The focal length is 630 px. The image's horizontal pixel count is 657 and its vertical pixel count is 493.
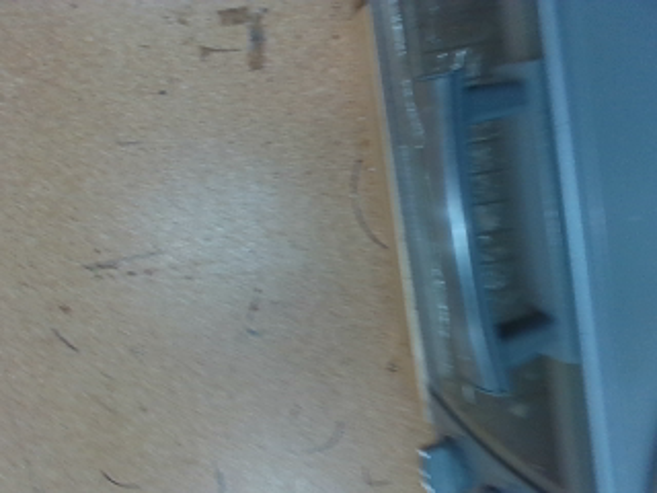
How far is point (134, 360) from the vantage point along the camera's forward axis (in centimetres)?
50.4

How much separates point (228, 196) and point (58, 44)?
15.9 centimetres

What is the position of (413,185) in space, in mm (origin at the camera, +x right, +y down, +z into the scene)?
(50, -38, 412)

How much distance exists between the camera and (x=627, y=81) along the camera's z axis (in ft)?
0.82

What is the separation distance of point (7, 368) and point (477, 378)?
39.4 cm

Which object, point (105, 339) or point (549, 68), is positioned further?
point (105, 339)

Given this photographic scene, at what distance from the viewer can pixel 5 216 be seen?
46.9 centimetres

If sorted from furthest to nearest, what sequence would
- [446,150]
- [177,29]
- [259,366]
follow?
[259,366], [177,29], [446,150]

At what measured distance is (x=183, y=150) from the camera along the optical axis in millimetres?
474

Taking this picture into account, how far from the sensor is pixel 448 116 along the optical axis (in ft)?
0.77

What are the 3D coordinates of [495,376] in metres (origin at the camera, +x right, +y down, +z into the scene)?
(0.064, 0.054, 0.255)

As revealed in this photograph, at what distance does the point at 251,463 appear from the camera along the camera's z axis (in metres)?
0.53

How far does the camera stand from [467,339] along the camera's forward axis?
0.841 ft

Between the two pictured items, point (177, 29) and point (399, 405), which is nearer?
point (177, 29)

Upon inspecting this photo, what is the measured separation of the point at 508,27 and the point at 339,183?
0.24 m

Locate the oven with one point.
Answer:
[504, 226]

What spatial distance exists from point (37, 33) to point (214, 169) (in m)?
0.15

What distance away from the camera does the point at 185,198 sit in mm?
482
